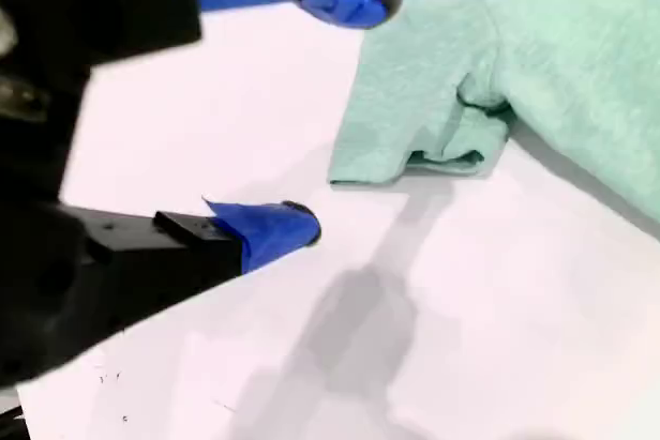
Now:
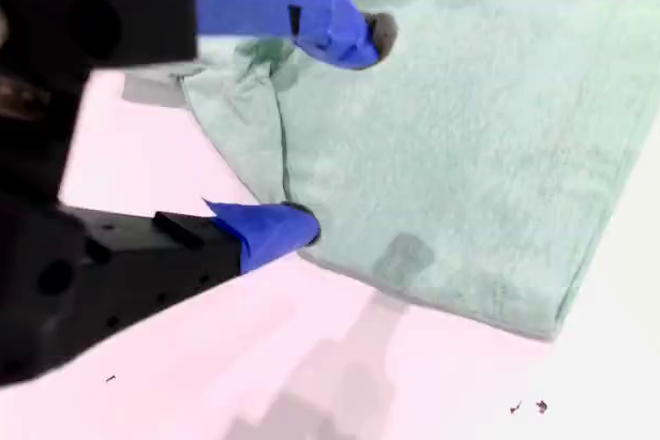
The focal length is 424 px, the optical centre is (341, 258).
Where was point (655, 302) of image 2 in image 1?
out of view
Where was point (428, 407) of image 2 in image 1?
out of view
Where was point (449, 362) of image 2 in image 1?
out of view
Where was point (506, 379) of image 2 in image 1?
out of view
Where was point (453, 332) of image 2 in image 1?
out of view
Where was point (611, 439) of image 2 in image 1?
out of view
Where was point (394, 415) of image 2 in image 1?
out of view
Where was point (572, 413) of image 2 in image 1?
out of view
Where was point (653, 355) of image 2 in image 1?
out of view
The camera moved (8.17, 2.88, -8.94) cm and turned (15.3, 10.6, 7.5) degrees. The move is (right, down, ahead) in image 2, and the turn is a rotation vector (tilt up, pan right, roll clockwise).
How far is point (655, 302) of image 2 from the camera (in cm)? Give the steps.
Match in image 1: out of view, so can't triangulate
Estimated depth ≈ 10.7 cm
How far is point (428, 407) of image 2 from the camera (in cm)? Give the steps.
Match in image 1: out of view, so can't triangulate
Estimated depth ≈ 12.7 cm
